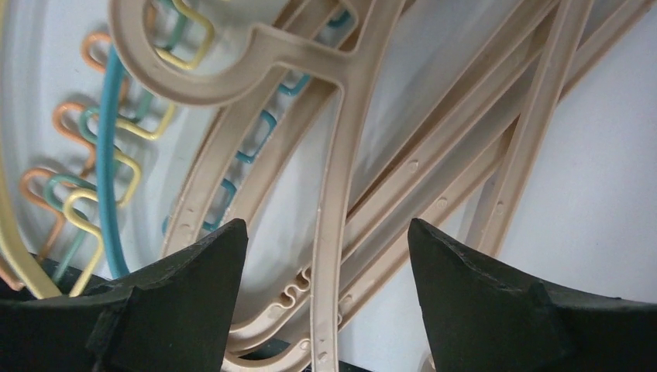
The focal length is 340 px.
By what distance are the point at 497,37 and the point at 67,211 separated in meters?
0.277

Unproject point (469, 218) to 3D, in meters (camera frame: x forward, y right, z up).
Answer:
(0.206, 0.085, -0.020)

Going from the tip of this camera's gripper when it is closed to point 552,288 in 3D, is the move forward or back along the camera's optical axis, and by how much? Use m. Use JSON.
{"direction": "back", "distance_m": 0.073}

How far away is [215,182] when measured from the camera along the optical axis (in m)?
0.184

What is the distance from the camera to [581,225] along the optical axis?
20.7 cm

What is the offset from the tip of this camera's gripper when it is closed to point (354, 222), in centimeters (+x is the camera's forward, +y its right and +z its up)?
(5.0, 1.5, -0.5)

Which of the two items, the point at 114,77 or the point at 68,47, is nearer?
the point at 114,77

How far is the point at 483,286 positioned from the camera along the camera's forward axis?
78mm

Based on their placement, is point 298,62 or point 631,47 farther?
point 631,47

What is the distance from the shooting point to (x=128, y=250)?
213 millimetres

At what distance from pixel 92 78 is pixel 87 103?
1.6 centimetres

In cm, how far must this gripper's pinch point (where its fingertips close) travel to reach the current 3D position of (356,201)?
5.6

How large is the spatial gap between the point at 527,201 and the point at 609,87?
8.5cm

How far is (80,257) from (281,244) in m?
0.129

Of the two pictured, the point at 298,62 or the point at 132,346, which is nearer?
the point at 132,346

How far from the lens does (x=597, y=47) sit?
19.5cm

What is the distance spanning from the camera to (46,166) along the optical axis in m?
0.212

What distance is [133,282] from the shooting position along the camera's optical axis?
0.079 metres

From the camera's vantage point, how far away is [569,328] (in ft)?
0.168

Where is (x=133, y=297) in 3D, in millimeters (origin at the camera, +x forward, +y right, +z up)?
(66, -39, -22)

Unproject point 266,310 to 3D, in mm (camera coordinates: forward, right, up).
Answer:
(198, -38, -74)

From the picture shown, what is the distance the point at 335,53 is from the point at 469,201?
0.119m

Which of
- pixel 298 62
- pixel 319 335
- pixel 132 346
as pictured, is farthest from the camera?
pixel 319 335

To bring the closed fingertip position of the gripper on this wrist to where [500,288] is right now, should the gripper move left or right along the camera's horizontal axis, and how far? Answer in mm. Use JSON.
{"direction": "right", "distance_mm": 40}

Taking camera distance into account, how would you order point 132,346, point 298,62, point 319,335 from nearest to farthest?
point 132,346
point 298,62
point 319,335

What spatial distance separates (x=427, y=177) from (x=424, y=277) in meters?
0.093

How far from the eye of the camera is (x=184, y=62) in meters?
0.199
